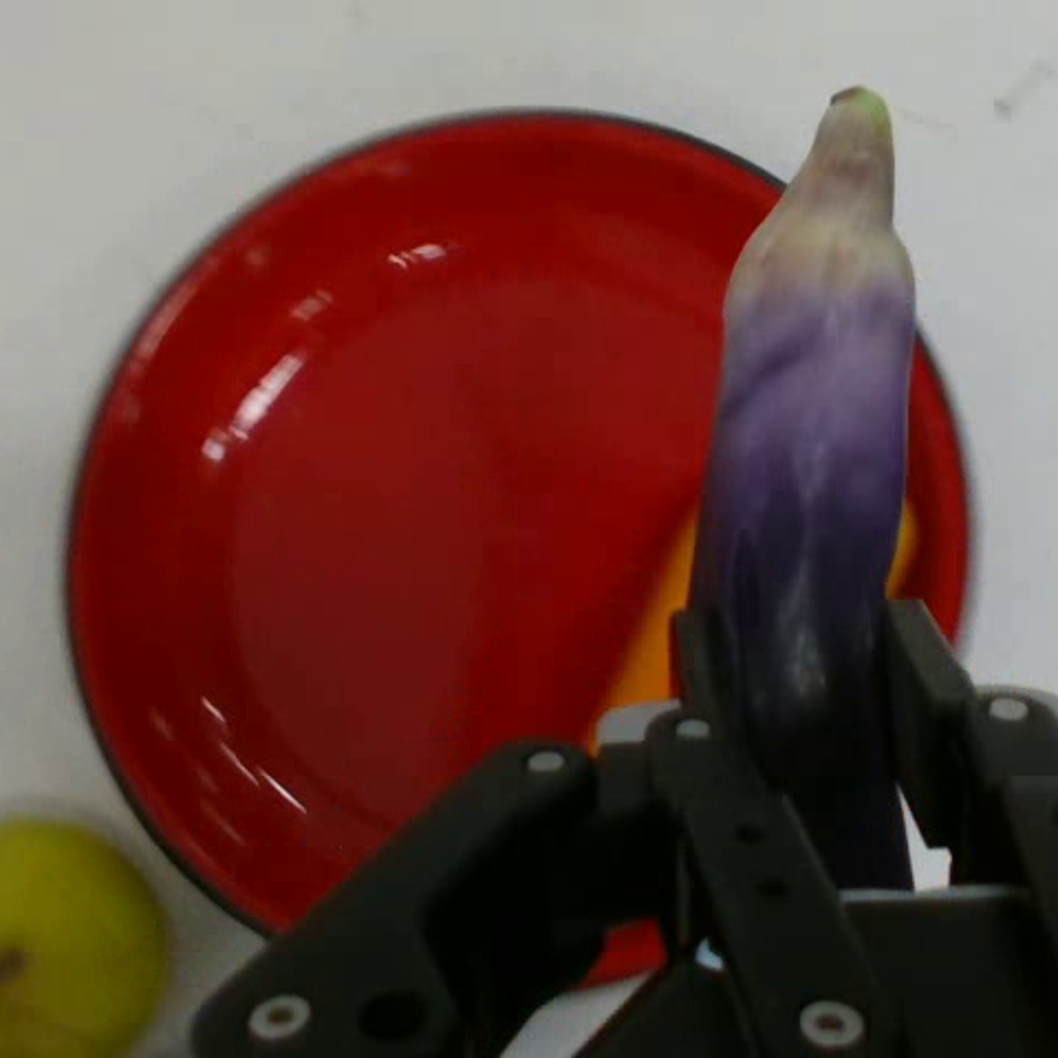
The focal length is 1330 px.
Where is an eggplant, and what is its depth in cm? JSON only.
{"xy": [807, 463], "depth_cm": 17.7}
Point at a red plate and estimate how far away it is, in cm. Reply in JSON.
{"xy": [415, 571], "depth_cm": 38.6}
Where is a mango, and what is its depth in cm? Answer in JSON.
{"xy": [644, 640], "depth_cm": 37.4}
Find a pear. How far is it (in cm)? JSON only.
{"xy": [16, 937], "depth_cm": 31.8}
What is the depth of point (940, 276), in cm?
39.9
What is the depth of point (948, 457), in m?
0.365
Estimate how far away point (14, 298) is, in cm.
41.1
